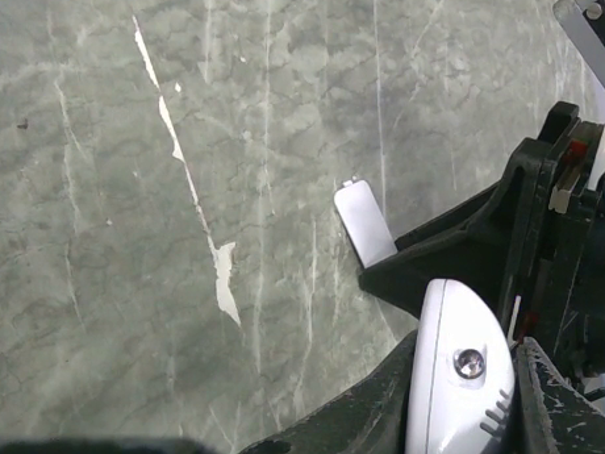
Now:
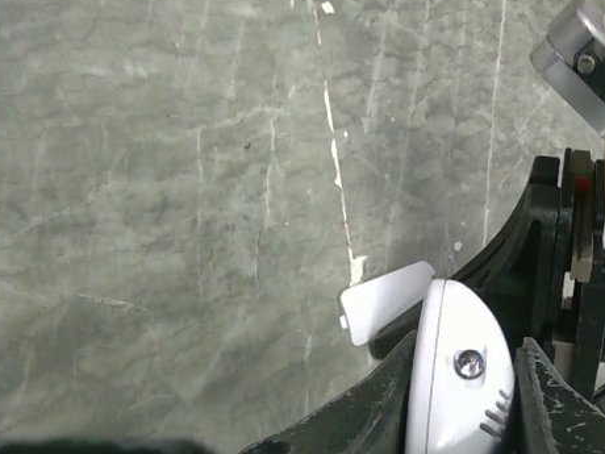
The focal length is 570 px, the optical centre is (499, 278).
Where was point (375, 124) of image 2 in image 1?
[219, 69]
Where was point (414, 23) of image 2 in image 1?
out of view
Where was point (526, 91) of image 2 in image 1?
[414, 4]
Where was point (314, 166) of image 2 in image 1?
[138, 138]
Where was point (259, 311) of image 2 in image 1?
[90, 345]
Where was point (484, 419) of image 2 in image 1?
moved
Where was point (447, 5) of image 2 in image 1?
out of view
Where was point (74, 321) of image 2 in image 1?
out of view
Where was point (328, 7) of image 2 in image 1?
out of view
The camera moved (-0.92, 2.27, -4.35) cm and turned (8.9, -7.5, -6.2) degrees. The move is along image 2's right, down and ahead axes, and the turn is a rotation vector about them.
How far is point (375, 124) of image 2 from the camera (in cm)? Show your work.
Match in image 1: (219, 69)
Lens distortion: small
With the camera's turn undone = (219, 69) rotated by (-8.9, 7.5, 6.2) degrees = (333, 150)
Parallax in x = 333 - 375 = -42 px
Pixels from centre = 333 - 499 = -166 px
Depth = (focal length · move right - pixels from centre · move ahead) / parallax = (570 · (-0.92) - (-166) · (-4.35)) / (-42) = (-524.4 - 722.1) / (-42) = -1246.5 / (-42) = 29.7 cm
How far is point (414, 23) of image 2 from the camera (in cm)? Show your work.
Match in image 1: out of view, so can't triangulate
Depth ≈ 32.6 cm
